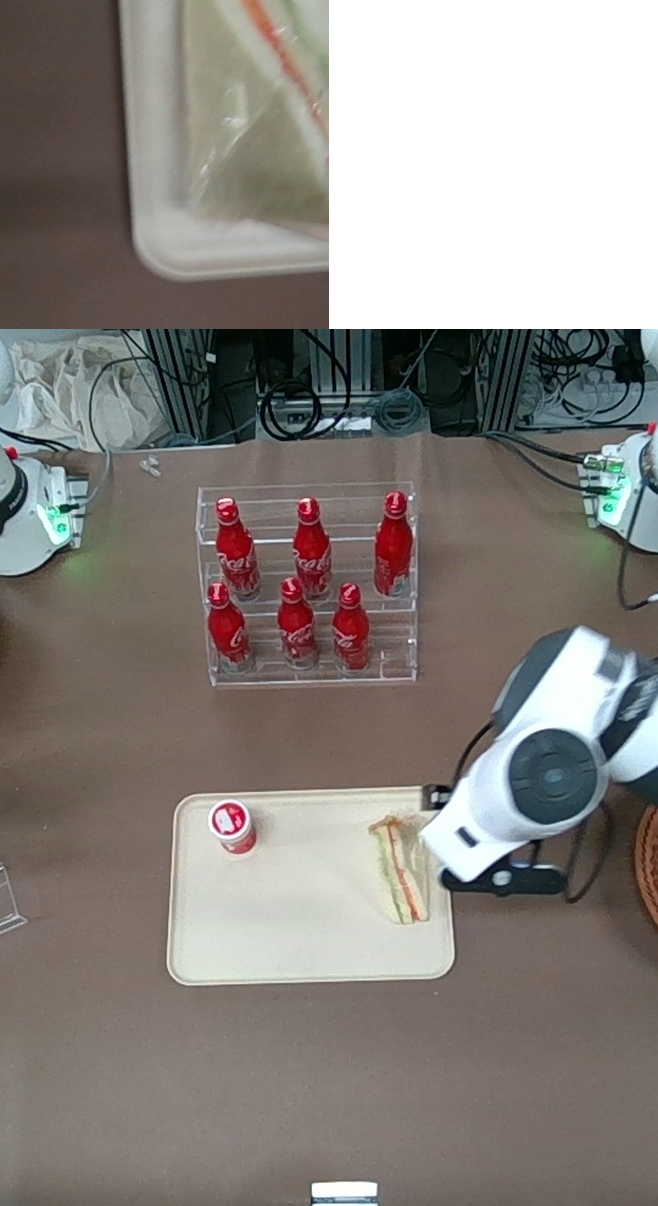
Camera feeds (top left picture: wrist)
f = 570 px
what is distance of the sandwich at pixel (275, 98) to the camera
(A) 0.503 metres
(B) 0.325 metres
B

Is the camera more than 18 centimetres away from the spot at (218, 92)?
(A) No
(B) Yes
B

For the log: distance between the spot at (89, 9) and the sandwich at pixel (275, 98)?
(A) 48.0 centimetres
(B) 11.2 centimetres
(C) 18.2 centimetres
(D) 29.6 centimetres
B

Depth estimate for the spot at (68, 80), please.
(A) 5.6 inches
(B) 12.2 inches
B

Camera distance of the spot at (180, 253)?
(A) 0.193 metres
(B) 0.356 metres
B

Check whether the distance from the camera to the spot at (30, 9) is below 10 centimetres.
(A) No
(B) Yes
A

